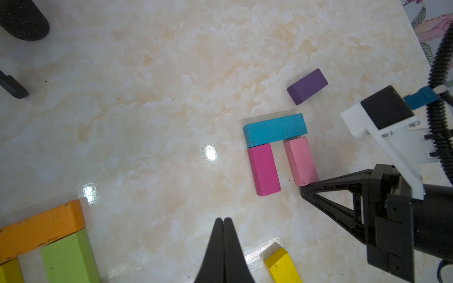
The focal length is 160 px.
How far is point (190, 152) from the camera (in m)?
0.204
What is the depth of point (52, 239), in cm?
15.1
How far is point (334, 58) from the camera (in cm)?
28.3
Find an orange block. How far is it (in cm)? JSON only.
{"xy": [60, 215], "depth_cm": 15.5}
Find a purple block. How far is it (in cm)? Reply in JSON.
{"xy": [313, 81], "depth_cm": 24.6}
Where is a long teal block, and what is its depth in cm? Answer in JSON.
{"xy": [269, 131], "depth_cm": 21.7}
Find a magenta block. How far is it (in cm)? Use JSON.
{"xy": [260, 154], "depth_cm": 20.8}
